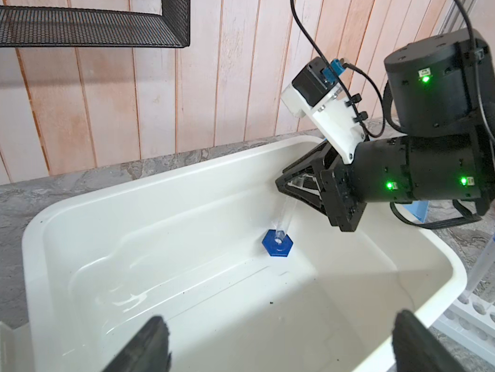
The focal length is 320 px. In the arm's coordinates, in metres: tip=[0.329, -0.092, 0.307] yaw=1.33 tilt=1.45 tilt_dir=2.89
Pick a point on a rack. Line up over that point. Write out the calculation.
Rack: at (492, 327)
Going straight down, the gripper lands: below the image
Offset right in the image ≈ 0.314 m
Offset up in the image ≈ 0.165 m
Image right, in the arm's axes = (cos(yaw), sin(yaw)) = (cos(1.33), sin(1.33)) = (0.238, 0.971)
Image up, in the arm's axes = (-sin(yaw), cos(yaw)) = (-0.971, 0.238)
Move = offset right · image right + offset up · image up = 0.314 · (0.238, 0.971) + 0.165 · (-0.971, 0.238) = (-0.085, 0.344) m
Goal = tip + move = (0.329, -0.092) + (-0.085, 0.344) = (0.244, 0.252) m
Distance to move = √((-0.085)² + 0.344²) = 0.354 m
Lined up to begin with (within 0.02 m)? 0.354 ≥ 0.02, so no
